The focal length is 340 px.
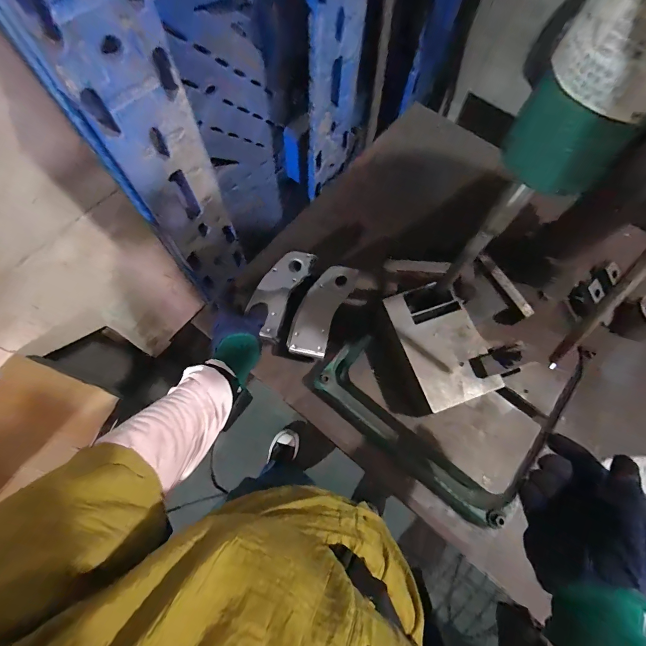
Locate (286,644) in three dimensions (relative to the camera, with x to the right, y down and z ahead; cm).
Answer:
(-1.9, 16.8, 17.9)

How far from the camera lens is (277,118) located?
0.86m

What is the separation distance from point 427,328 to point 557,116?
0.33m

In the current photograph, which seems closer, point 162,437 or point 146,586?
point 146,586

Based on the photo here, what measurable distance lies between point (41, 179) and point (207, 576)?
28.89 inches

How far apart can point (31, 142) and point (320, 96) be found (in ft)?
1.79

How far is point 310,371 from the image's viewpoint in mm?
633

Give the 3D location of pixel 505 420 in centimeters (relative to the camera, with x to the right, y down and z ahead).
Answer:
(28.9, 15.4, 54.3)

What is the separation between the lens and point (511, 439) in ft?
1.75

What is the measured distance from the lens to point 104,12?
0.38 m

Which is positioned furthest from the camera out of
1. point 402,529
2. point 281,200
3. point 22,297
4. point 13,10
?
point 402,529

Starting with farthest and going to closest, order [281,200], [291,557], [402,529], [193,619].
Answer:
[402,529] → [281,200] → [291,557] → [193,619]

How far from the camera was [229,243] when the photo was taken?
0.85 meters

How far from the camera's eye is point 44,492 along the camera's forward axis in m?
0.24

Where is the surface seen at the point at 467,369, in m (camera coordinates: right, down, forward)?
(0.209, 0.068, 0.494)

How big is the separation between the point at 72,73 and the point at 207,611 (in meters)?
0.55

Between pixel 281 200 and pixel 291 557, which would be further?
pixel 281 200

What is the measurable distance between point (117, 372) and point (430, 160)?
120.9 centimetres

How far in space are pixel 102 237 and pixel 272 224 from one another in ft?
1.62

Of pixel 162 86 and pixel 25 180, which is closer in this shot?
pixel 162 86

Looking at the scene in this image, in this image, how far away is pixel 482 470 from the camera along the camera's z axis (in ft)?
1.73

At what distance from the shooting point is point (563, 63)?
20.8cm

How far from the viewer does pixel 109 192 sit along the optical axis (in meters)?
0.73
